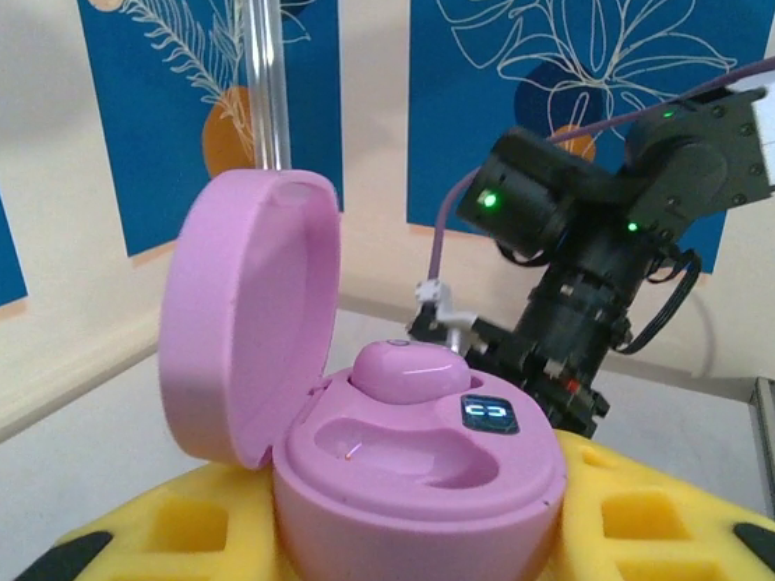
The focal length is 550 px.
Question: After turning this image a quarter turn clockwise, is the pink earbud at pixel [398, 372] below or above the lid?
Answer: Below.

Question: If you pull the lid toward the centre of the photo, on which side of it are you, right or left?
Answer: Right.

